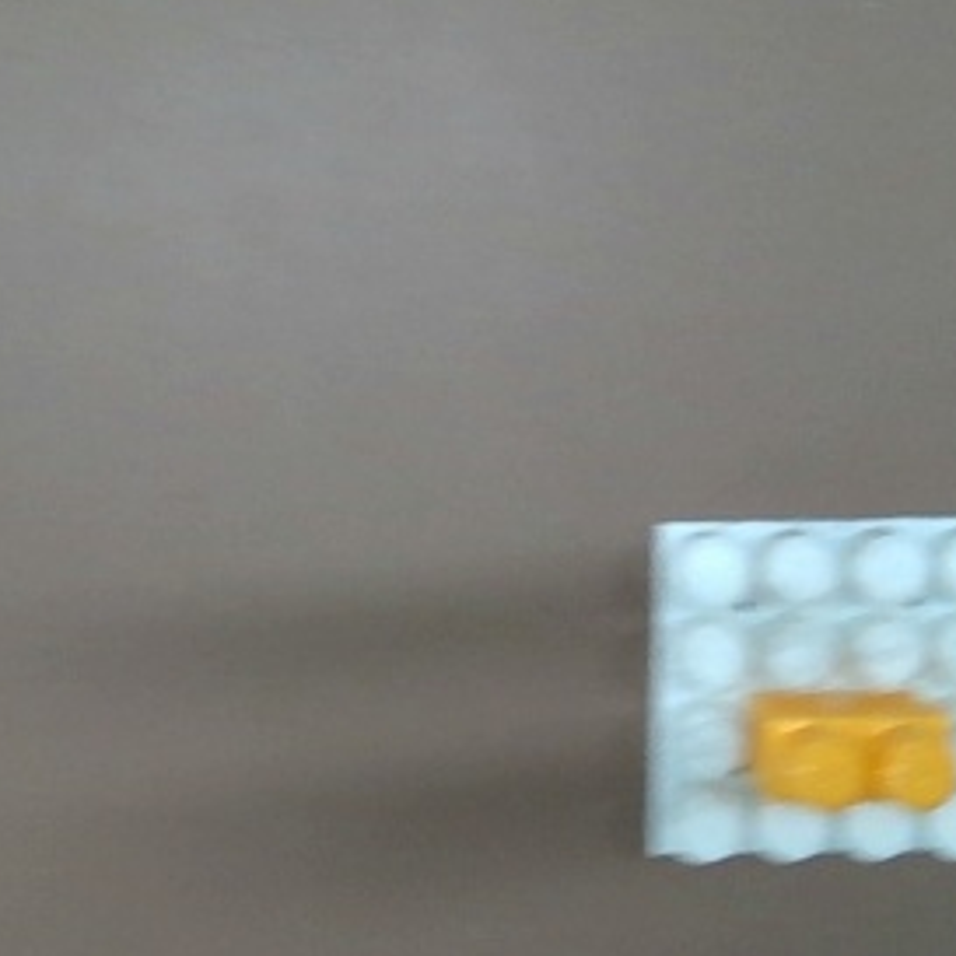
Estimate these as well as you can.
true length of the yellow block = 7 cm
depth at the yellow block = 46 cm
